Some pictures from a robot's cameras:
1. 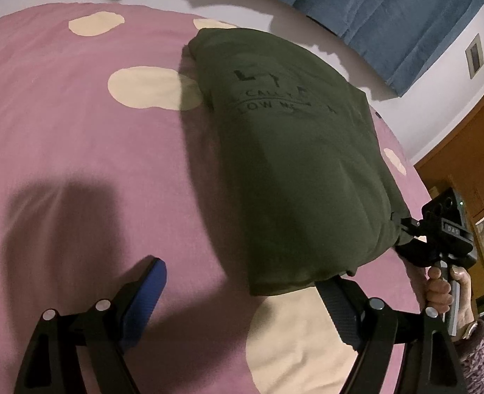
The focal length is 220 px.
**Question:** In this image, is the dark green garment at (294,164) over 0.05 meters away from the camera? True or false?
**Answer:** true

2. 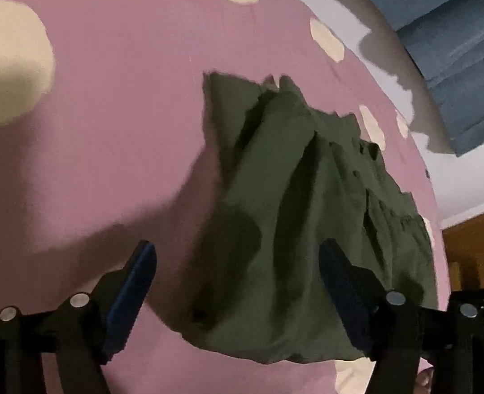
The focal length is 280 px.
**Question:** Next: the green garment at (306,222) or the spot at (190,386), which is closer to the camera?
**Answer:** Looks like the spot at (190,386).

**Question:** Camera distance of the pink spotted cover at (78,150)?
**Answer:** Maybe 0.123 meters.

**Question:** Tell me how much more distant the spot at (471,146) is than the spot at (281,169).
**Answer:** By about 0.726 meters.

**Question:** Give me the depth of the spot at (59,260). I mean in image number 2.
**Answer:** About 0.102 meters.

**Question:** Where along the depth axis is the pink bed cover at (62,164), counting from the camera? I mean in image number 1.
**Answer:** Depth: 0.104 meters.

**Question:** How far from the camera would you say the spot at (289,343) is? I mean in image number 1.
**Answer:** Roughly 0.111 meters.

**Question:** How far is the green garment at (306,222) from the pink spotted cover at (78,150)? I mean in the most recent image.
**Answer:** That's roughly 0.143 meters.

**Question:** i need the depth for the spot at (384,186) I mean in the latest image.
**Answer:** Somewhere near 0.403 meters.

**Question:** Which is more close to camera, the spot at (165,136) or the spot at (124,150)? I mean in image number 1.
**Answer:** the spot at (124,150)

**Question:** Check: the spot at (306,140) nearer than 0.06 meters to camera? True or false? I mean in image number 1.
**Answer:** false

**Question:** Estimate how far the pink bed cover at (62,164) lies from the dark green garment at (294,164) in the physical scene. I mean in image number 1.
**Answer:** Roughly 0.145 meters in a straight line.

